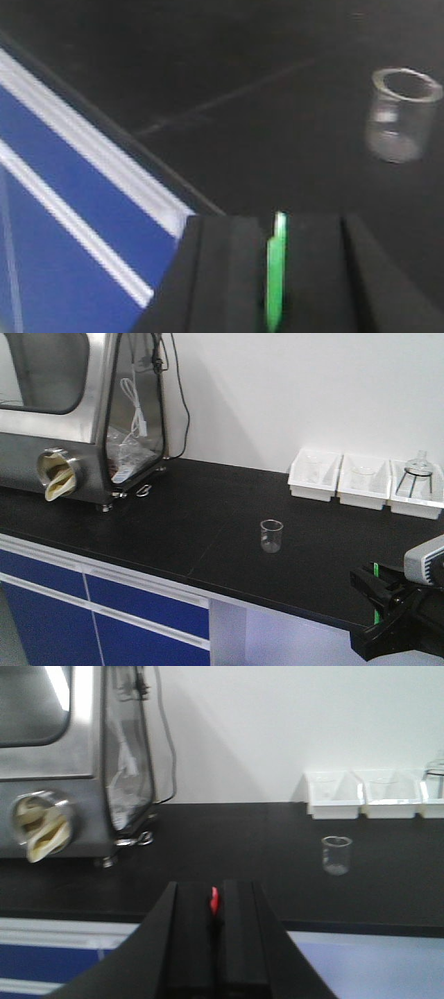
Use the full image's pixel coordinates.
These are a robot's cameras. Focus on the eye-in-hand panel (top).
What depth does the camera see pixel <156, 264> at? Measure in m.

0.72 meters

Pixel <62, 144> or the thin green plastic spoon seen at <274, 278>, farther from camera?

Pixel <62, 144>

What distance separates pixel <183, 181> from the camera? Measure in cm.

58 centimeters

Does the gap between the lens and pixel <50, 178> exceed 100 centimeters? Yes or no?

No

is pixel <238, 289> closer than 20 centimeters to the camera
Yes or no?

Yes

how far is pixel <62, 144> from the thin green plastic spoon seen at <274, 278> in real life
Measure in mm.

704 millimeters

